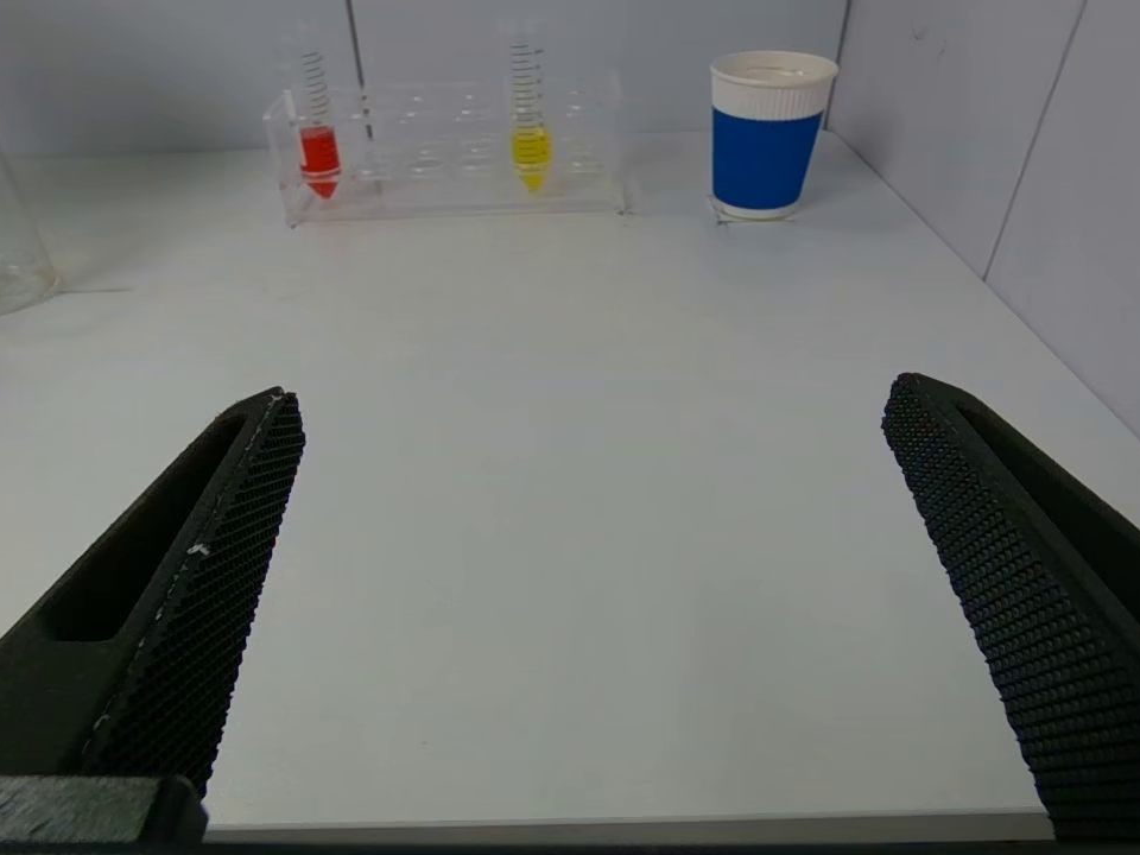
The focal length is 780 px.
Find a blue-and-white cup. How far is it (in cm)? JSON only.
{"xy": [773, 84], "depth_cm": 45.5}
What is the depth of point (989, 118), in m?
0.43
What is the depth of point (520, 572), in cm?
28.3
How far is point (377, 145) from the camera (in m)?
0.65
